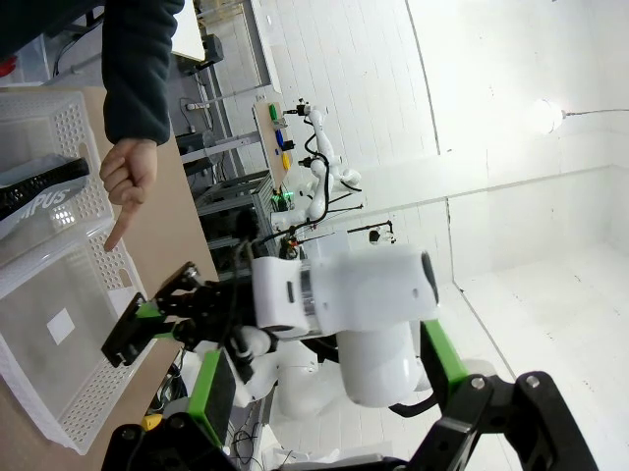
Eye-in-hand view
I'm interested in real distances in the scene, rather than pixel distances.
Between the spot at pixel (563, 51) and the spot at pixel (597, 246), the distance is 2.39 metres.
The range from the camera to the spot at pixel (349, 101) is 3.44 metres.
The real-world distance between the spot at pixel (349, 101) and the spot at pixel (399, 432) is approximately 3.02 metres.
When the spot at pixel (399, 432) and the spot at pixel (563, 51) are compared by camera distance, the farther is the spot at pixel (563, 51).
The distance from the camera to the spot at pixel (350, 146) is 3.61 metres.
